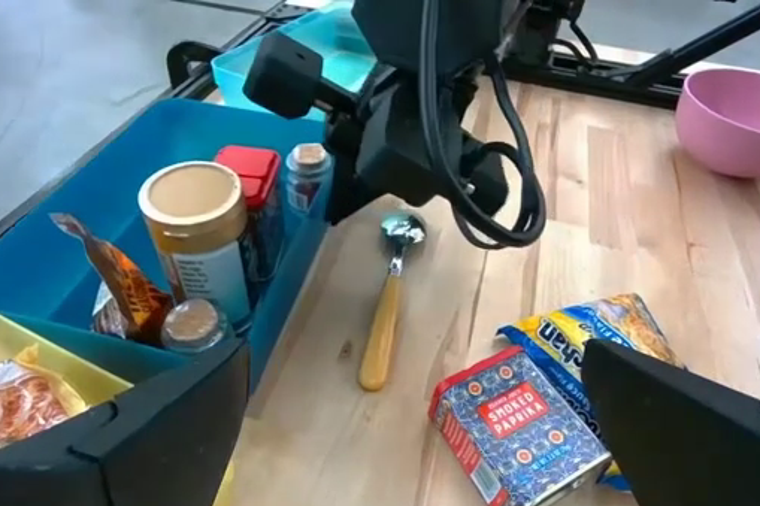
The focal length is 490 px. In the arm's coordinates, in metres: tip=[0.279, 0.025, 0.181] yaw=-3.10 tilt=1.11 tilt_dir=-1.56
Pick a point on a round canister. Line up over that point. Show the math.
Round canister: at (194, 224)
Spot straight below the gripper: below the image
Gap right in the image ≈ -0.107 m
Gap up in the image ≈ 0.141 m
Image right, in the arm's axes = (cos(yaw), sin(yaw)) = (cos(-3.10), sin(-3.10)) = (-0.999, -0.042)
Image up, in the arm's axes = (-sin(yaw), cos(yaw)) = (0.042, -0.999)
Move = gap right × image right + gap up × image up = -0.107 × (-0.999, -0.042) + 0.141 × (0.042, -0.999) = (0.113, -0.136) m
Target = tip + move = (0.279, 0.025) + (0.113, -0.136) = (0.392, -0.111) m
Length of the move = √(0.113² + (-0.136)²) = 0.177 m
Already lined up (within 0.02 m)? 0.177 ≥ 0.02, so no
